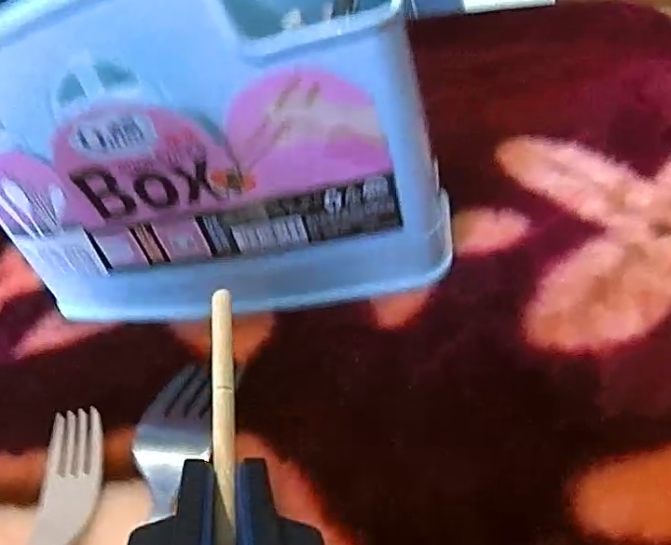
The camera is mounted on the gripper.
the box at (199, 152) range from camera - 17.9 cm.
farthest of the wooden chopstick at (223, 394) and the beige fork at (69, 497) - The beige fork.
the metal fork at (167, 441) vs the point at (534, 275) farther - The point at (534, 275).
